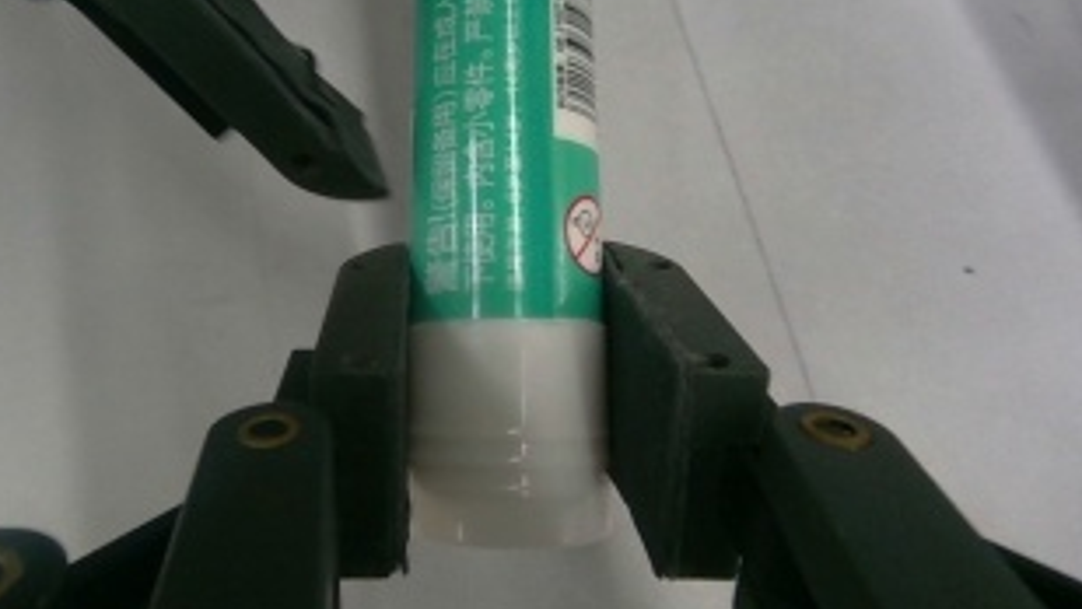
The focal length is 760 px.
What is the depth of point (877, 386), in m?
0.13
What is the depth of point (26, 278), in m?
0.15
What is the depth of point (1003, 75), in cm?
14.2
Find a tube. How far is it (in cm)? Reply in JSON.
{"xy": [505, 215], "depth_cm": 7.7}
